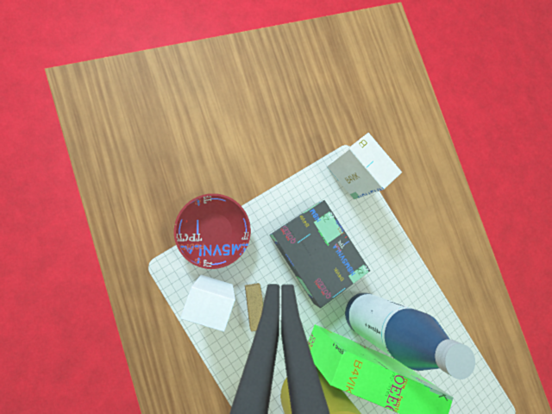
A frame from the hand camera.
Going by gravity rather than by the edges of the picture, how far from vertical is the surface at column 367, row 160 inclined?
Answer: About 89°.
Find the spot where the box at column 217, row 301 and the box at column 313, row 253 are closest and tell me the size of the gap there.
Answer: About 8.2cm.
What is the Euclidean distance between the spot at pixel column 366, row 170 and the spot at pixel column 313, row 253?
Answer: About 13.1cm.
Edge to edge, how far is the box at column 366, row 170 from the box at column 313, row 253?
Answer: About 4.8cm.
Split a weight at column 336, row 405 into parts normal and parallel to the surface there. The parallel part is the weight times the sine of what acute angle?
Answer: About 90°.
